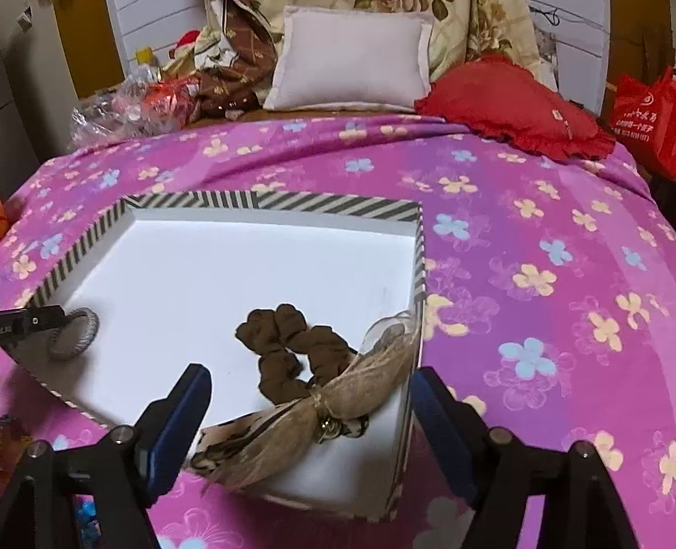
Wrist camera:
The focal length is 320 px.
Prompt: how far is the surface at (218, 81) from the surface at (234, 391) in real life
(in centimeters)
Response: 82.2 centimeters

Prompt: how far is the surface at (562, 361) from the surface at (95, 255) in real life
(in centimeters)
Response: 44.1 centimeters

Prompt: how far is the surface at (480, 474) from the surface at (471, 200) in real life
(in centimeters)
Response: 31.3 centimeters

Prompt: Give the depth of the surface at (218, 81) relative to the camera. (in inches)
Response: 27.5 inches

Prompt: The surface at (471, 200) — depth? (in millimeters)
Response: 325 millimeters

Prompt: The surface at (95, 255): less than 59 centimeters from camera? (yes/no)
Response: yes

